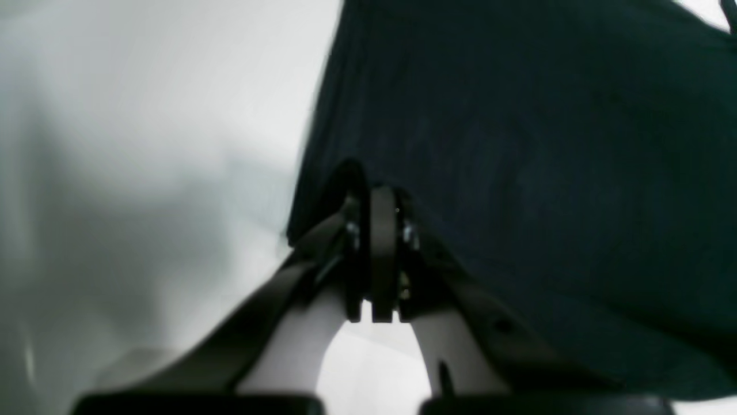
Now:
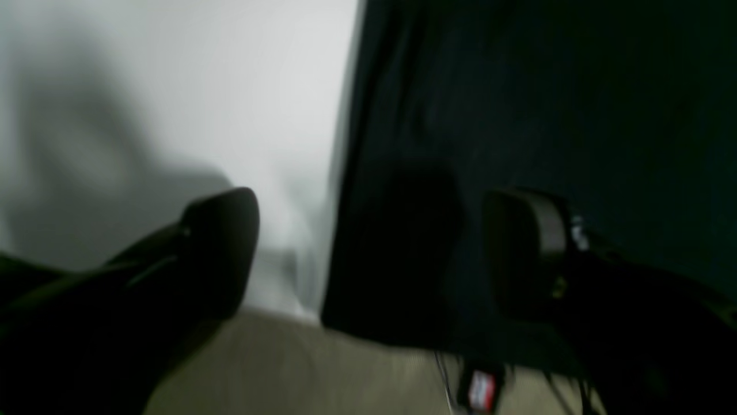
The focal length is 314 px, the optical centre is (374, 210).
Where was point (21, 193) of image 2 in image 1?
out of view
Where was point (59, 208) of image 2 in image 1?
out of view
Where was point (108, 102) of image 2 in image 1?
out of view
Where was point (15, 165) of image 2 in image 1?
out of view
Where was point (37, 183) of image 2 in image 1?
out of view
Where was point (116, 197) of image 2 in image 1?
out of view
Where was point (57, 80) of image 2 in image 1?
out of view
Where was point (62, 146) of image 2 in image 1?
out of view
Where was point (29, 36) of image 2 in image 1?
out of view
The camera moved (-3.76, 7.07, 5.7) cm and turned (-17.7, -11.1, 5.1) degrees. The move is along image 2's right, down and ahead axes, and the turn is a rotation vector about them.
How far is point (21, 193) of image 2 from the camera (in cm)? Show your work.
Match in image 1: out of view, so can't triangulate
Estimated depth ≈ 16.4 cm
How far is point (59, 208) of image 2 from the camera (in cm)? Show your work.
Match in image 1: out of view, so can't triangulate
Estimated depth ≈ 16.2 cm
